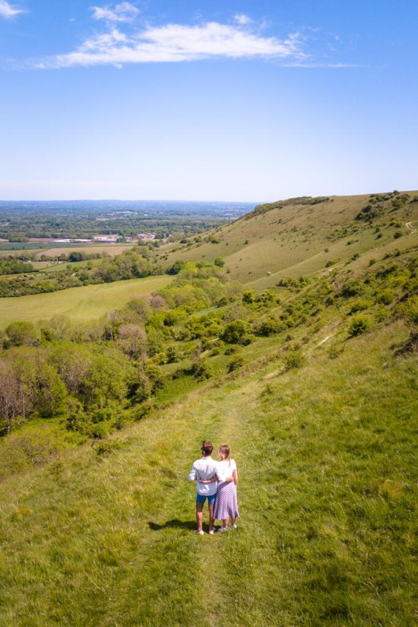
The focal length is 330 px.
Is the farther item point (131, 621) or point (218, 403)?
point (218, 403)

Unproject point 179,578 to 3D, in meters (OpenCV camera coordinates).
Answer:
(-0.59, 5.30, 6.55)

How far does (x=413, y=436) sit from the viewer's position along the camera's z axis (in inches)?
351

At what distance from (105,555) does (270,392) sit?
12.8 m

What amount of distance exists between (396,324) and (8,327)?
78.4 m

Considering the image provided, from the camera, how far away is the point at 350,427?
420 inches

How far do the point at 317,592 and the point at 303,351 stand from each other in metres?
21.8

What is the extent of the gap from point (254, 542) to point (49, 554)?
5.12 m

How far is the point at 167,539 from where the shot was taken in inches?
307

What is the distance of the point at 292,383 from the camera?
18.0 metres

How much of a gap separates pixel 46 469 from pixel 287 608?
45.4 feet

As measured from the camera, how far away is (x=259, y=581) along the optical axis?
632 centimetres

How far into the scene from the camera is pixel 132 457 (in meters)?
12.3

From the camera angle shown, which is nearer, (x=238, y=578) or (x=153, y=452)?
(x=238, y=578)

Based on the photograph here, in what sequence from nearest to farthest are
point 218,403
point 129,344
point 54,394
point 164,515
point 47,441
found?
point 164,515 → point 218,403 → point 47,441 → point 54,394 → point 129,344

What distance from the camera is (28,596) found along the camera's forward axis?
702cm

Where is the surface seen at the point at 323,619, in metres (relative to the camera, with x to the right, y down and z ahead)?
(1.86, 4.98, 5.34)

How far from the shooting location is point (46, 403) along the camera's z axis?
48125mm

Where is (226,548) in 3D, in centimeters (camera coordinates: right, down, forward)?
(38, 522, 729)

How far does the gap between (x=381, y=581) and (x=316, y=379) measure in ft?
36.8

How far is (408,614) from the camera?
4.94 meters

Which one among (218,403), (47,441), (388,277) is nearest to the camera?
(218,403)

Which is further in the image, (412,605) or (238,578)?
(238,578)
